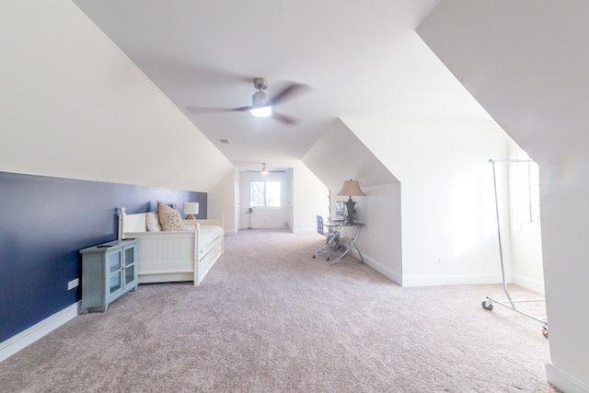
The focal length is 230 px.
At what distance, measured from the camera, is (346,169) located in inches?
178

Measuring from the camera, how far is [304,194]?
833 cm

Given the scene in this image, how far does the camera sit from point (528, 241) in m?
3.10

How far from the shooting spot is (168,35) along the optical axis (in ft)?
5.31

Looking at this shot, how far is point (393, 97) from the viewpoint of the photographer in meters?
2.58

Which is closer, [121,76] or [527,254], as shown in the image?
[121,76]

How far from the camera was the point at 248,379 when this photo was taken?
1536 millimetres

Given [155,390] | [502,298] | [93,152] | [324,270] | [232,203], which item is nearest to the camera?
[155,390]

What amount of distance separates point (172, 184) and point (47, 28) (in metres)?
3.78

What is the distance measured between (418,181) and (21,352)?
14.2 feet

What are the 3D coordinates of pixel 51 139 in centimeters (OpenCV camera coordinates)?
(-192, -45, 185)

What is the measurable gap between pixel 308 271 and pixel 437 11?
11.6 ft

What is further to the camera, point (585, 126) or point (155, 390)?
point (155, 390)

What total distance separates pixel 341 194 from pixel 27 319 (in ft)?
13.0

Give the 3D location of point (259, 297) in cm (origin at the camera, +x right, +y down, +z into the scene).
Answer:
(-42, 123, 284)

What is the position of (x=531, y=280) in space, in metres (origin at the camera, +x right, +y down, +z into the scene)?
(3.14, 1.11, 3.11)

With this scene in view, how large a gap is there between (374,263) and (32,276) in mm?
4162

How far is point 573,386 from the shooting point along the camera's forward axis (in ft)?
4.57

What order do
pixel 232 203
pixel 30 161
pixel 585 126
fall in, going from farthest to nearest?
pixel 232 203 → pixel 30 161 → pixel 585 126

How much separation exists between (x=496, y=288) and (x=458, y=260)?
54cm

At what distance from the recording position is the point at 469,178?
3324mm

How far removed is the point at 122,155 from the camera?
2.75 m

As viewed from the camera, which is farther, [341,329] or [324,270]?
[324,270]
